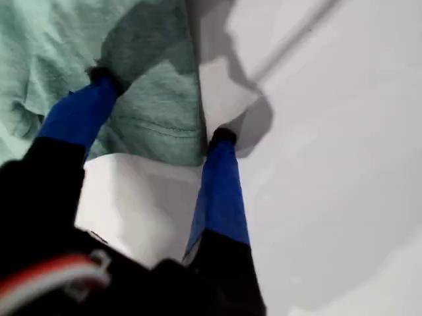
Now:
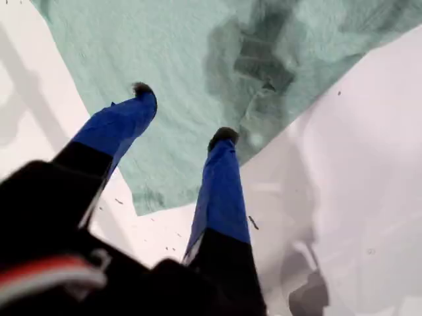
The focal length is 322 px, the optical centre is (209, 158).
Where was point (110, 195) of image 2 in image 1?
out of view
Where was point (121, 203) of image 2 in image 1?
out of view
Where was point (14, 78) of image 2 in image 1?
out of view
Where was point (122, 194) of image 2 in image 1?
out of view
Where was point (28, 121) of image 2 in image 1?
out of view
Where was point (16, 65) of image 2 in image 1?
out of view
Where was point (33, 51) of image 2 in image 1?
out of view
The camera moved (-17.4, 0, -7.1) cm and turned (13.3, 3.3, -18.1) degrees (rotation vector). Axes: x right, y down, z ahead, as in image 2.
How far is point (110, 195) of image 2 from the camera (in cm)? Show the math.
Match in image 1: out of view, so can't triangulate
Estimated depth ≈ 36.9 cm
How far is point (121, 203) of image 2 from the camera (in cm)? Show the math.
Match in image 1: out of view, so can't triangulate
Estimated depth ≈ 36.9 cm
